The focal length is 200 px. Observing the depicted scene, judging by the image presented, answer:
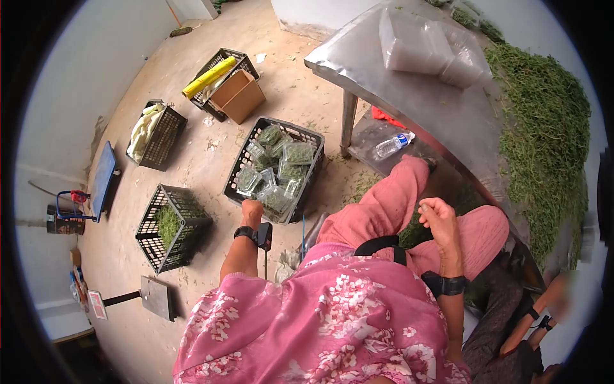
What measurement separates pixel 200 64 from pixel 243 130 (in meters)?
0.966

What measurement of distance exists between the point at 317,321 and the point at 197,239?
125.9 cm

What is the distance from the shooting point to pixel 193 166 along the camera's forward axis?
1.221 m

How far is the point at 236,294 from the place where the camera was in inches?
8.76

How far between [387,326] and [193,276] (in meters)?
1.440

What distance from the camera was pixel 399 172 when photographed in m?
0.486

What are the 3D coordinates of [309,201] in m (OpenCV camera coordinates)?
(-0.025, 0.022, 1.110)

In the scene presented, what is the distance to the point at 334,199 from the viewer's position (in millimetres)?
1076

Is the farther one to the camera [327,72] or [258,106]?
[258,106]

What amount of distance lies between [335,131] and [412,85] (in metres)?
0.844

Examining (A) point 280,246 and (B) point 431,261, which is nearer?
(B) point 431,261

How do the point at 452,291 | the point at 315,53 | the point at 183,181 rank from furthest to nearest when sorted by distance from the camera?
the point at 183,181
the point at 315,53
the point at 452,291

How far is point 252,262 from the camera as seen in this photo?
39.9 centimetres

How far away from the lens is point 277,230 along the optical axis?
1114 mm

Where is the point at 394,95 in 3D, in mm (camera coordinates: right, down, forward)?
(153, -195, 315)

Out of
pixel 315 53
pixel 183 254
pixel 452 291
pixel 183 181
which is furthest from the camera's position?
pixel 183 181

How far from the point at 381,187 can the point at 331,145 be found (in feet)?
2.371

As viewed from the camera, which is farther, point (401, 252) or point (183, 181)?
point (183, 181)

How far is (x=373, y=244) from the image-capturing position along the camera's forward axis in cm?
38.4

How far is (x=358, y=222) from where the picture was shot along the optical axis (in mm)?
396

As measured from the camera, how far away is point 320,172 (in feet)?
3.698

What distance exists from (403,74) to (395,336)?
455mm

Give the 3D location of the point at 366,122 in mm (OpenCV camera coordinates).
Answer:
(271, -392, 941)
